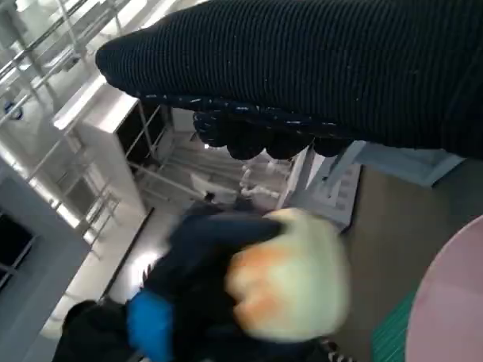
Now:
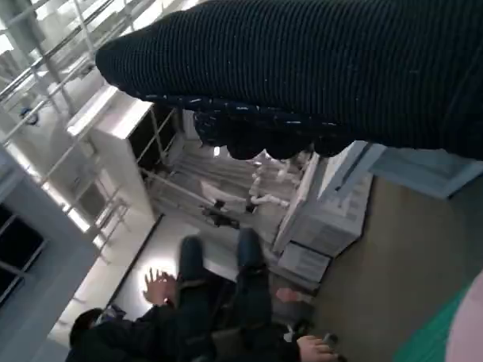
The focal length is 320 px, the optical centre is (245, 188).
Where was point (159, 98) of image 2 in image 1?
on the gripper
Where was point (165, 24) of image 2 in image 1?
on the gripper
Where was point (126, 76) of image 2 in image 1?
on the gripper
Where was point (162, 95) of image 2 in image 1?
on the gripper
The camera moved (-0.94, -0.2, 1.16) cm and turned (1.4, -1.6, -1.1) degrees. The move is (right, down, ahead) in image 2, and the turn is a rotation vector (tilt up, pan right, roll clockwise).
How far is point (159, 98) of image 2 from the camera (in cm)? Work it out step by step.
Match in image 1: it moves with the camera, so can't triangulate
Depth by eye ≈ 8.6 cm
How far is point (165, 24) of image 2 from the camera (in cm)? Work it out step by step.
Match in image 1: it moves with the camera, so can't triangulate
Depth by eye ≈ 8.0 cm
